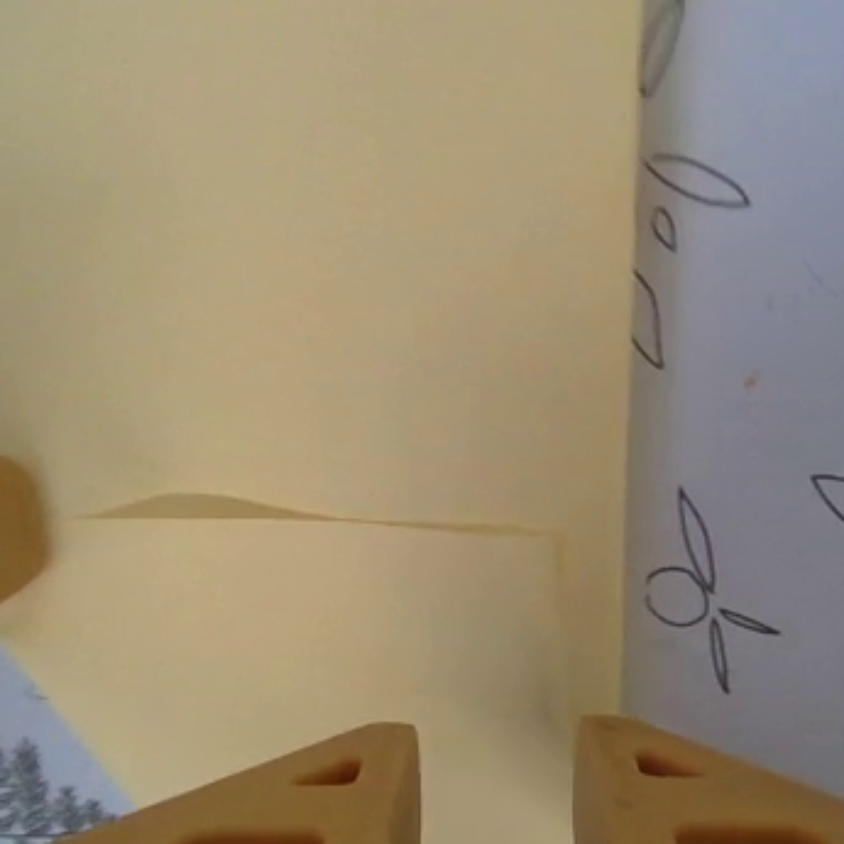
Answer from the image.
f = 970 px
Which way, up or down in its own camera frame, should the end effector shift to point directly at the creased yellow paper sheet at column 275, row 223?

up

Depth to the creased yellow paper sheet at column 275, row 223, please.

11.9 cm

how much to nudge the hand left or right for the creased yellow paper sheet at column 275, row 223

left 2.7 cm

